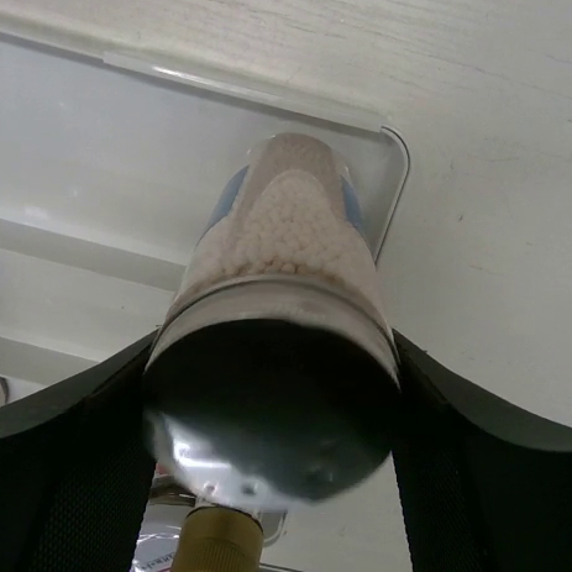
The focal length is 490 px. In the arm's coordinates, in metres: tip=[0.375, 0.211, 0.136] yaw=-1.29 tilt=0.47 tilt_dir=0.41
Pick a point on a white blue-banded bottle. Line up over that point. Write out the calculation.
White blue-banded bottle: at (287, 227)
Going straight down, the gripper lands at: (277, 336)
Offset right in the image ~ 0.004 m
Offset up in the image ~ 0.036 m
Image right, in the arm's axes = (cos(yaw), sin(yaw)) = (cos(-1.29), sin(-1.29)) = (0.277, -0.961)
Image up, in the arm's axes = (-sin(yaw), cos(yaw)) = (0.961, 0.277)
Move = offset right * image right + offset up * image up = 0.004 * (0.277, -0.961) + 0.036 * (0.961, 0.277) = (0.036, 0.006) m
New position = tip + move = (0.375, 0.211) + (0.036, 0.006) = (0.411, 0.217) m
Length of the move = sqrt(0.036**2 + 0.006**2) = 0.036 m
Lined up before the move (within 0.02 m)? 0.036 >= 0.02, so no
